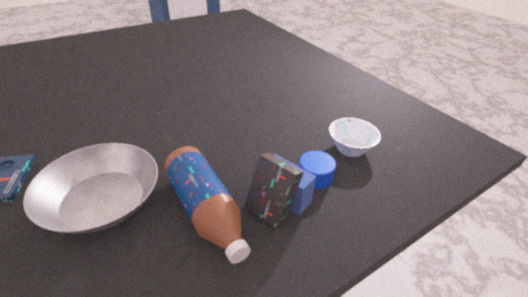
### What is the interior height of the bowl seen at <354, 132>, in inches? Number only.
1.4

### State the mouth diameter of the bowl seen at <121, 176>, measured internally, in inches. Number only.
7.2

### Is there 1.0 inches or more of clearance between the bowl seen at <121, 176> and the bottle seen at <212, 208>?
nope

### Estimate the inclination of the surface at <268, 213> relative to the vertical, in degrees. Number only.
24

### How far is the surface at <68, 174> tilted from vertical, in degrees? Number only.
39

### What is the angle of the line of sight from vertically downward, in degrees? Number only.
51

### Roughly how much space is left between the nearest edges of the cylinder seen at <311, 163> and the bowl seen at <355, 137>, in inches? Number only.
1.5

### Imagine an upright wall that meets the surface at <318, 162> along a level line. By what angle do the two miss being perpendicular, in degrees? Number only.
0

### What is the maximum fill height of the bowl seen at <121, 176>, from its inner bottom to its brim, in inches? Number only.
1.6

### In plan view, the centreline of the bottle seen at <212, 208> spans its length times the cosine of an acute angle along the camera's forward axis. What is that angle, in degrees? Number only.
33

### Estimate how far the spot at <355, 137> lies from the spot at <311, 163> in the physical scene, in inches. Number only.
6.3

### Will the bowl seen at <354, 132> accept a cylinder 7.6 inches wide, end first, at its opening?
nope

